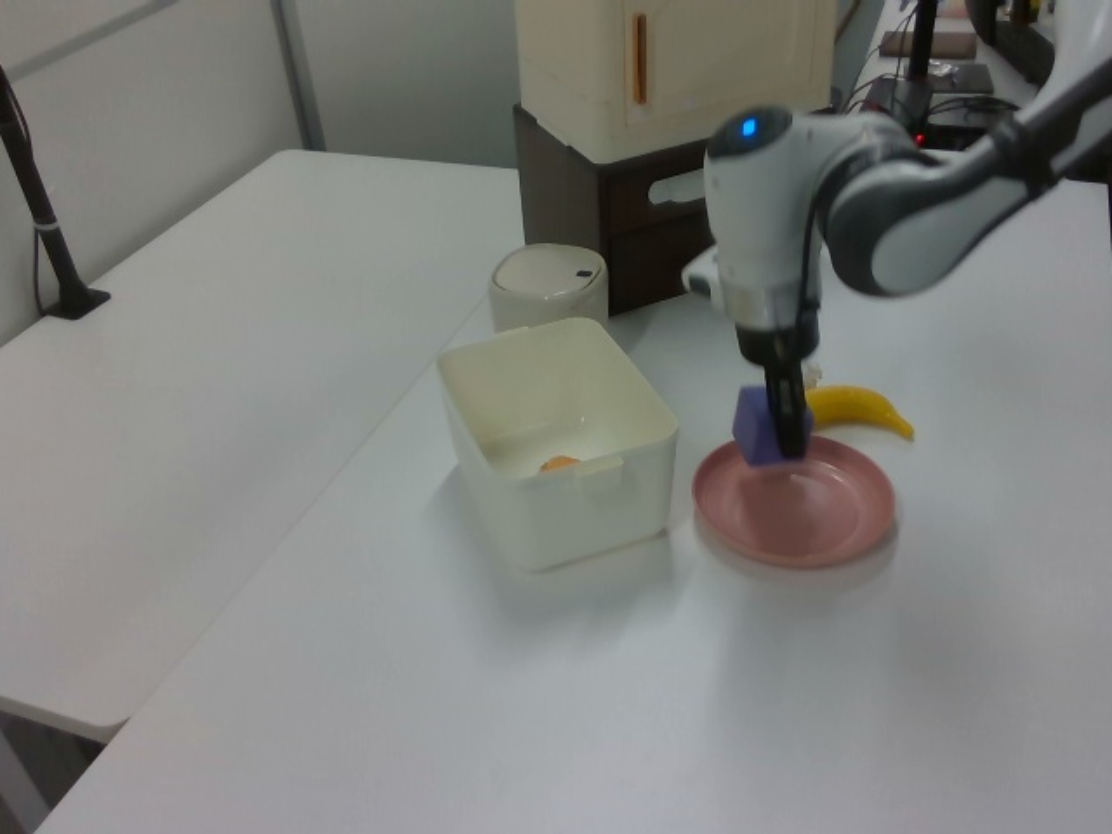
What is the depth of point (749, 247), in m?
0.870
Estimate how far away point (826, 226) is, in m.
0.834
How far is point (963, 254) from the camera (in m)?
0.800
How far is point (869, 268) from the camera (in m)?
0.792
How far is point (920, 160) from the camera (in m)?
0.815
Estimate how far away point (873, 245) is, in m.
0.781
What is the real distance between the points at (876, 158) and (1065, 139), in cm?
13.1
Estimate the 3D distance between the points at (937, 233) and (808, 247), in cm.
13.8
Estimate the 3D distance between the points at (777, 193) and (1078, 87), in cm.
22.0
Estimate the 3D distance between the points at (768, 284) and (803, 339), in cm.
7.8
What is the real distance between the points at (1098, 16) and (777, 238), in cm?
27.1
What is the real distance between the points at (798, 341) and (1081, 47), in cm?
31.6
